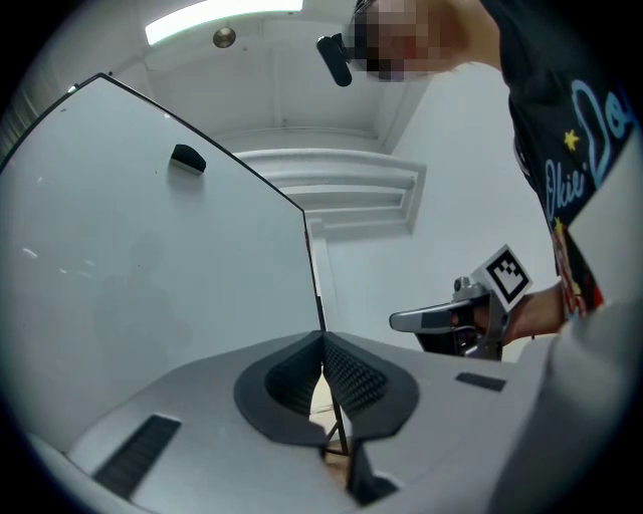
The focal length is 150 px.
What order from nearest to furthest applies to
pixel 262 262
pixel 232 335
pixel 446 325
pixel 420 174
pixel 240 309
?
pixel 446 325
pixel 232 335
pixel 240 309
pixel 262 262
pixel 420 174

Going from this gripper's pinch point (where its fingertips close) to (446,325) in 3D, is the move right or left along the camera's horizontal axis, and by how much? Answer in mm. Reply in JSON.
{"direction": "right", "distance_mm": 142}

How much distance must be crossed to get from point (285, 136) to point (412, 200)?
172.1 cm

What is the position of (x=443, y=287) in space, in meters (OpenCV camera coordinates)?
(1.067, 0.269, 1.101)

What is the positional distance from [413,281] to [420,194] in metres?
0.850

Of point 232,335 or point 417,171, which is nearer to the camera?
point 232,335

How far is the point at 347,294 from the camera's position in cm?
117.9

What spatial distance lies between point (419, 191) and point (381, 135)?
1154 millimetres

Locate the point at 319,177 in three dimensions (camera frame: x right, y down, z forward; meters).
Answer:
(-0.009, -0.627, 1.109)

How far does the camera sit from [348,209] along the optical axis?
57.25 inches

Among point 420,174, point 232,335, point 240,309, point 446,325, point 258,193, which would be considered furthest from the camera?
point 420,174

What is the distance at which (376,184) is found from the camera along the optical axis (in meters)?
1.261

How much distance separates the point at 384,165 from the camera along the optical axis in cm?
105.3

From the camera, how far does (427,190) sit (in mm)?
1149

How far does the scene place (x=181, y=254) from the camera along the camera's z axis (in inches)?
11.58

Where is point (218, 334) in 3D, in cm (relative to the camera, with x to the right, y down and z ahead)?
(-26.4, 20.1, 32.2)

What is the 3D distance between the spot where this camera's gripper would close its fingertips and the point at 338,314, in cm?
105.2

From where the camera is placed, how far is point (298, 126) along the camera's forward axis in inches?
65.21

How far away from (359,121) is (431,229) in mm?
1807

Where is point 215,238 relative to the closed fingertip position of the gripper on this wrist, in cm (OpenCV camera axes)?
(-32.1, -10.8, 28.6)

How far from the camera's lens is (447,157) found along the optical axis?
85.4 cm

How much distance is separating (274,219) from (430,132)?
4.926ft

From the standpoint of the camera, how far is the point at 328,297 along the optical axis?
3.655 feet

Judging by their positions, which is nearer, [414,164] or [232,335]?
[232,335]

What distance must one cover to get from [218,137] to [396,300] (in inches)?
113.05

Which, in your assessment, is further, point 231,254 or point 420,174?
point 420,174

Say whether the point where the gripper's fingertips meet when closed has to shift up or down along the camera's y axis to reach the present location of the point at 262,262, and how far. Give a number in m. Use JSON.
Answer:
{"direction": "up", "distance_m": 0.032}
